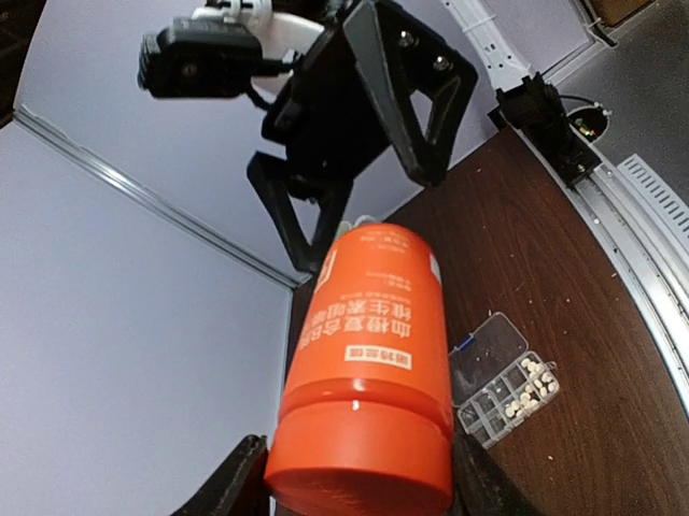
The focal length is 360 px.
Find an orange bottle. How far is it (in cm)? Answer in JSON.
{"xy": [362, 443], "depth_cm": 7.2}
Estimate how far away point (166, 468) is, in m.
0.545
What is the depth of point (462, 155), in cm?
75.3
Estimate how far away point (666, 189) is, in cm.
34.3
